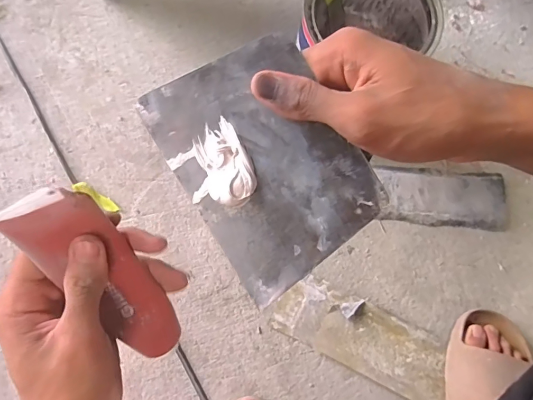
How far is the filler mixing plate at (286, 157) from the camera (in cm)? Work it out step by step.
Edges: (203, 66), (323, 261)
Actual size ≈ 12.9 cm
Size in the image = √((323 - 203)² + (261 - 66)²) = 229 px
Focal length ≈ 400 px
Depth = focal length · actual size / size in the image = 400 · 12.9 / 229 = 22.5 cm
